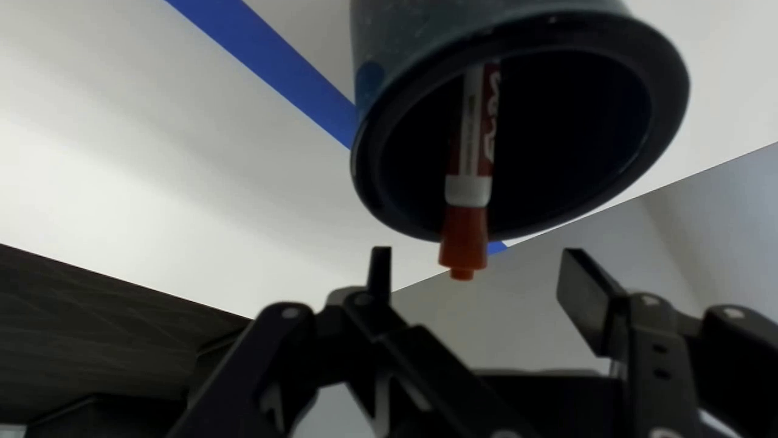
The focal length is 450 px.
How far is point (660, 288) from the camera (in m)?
0.91
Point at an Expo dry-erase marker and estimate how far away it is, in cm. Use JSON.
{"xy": [470, 151], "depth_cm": 15.7}
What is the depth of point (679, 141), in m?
0.28
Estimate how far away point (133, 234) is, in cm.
30.2
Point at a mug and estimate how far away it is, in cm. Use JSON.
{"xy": [420, 36], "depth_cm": 11.9}
